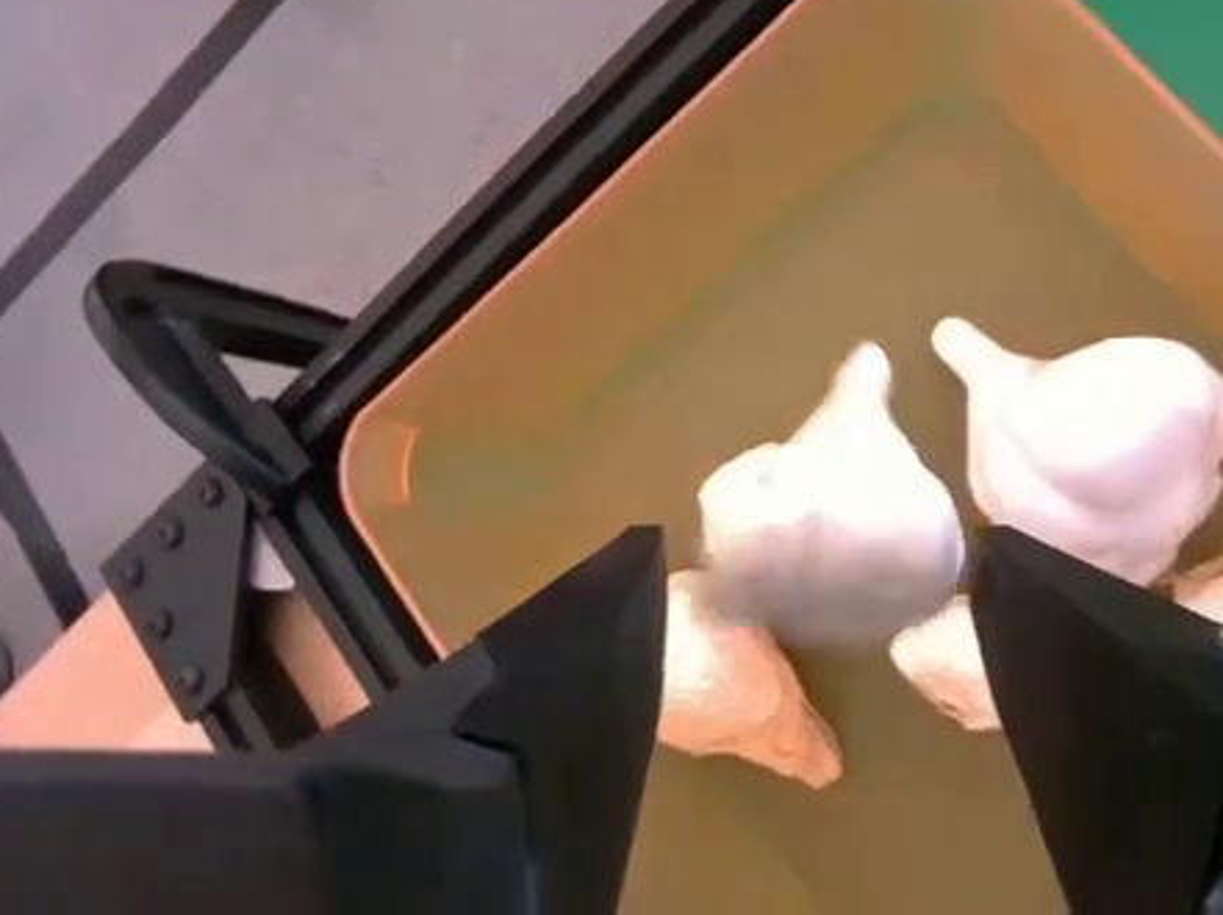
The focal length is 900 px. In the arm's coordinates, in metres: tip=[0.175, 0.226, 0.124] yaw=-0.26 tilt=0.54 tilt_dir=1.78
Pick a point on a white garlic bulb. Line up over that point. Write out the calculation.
White garlic bulb: pixel (935, 650)
Spot straight below the gripper: (895, 564)
Offset right in the image: about 0.007 m
Offset up in the image: about -0.019 m
Image right, in the arm's axes = (cos(yaw), sin(yaw)) = (cos(-0.26), sin(-0.26)) = (0.966, -0.257)
Image up, in the arm's axes = (-sin(yaw), cos(yaw)) = (0.257, 0.966)
Move = offset right * image right + offset up * image up = 0.007 * (0.966, -0.257) + (-0.019) * (0.257, 0.966) = (0.002, -0.020) m
Target = tip + move = (0.175, 0.226) + (0.002, -0.020) = (0.177, 0.206) m
Distance to move = sqrt(0.002^2 + (-0.020)^2) = 0.02010 m
Lined up already (within 0.02 m)? 0.02010 >= 0.02, so no
